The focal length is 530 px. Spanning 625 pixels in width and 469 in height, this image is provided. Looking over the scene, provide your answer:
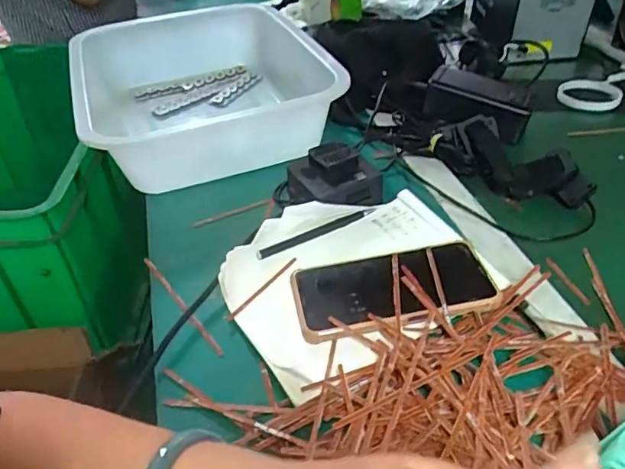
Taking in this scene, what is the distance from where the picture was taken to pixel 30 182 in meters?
1.358

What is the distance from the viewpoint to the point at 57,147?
1331 millimetres

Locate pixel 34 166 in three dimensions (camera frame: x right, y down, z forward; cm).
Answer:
(-70.2, -17.3, 134.4)

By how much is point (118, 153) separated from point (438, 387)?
37.7cm

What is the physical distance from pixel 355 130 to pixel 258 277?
0.307 m

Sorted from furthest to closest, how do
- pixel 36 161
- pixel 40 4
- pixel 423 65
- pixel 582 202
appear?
pixel 36 161 → pixel 40 4 → pixel 423 65 → pixel 582 202

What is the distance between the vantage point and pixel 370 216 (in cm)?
53.4

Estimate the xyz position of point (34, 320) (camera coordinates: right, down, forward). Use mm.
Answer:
(-392, 121, 752)

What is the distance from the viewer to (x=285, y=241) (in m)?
0.501

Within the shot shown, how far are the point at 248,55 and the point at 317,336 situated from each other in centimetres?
61.7

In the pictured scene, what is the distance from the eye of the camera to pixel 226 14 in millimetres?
809

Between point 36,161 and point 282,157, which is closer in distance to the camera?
point 282,157

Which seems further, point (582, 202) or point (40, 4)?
point (40, 4)

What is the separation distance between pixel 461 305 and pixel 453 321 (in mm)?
16

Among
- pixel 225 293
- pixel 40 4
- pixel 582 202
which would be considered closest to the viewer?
pixel 225 293

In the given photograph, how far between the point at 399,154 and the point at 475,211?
119 millimetres

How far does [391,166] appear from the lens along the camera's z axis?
614mm

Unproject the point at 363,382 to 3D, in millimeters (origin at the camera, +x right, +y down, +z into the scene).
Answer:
(36, 106, 382)

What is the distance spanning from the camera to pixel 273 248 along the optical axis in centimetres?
49.3

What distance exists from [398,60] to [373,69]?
3.7cm

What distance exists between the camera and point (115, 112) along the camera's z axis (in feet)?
2.556

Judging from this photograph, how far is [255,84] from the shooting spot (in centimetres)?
81.8

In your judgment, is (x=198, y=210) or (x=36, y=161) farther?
(x=36, y=161)
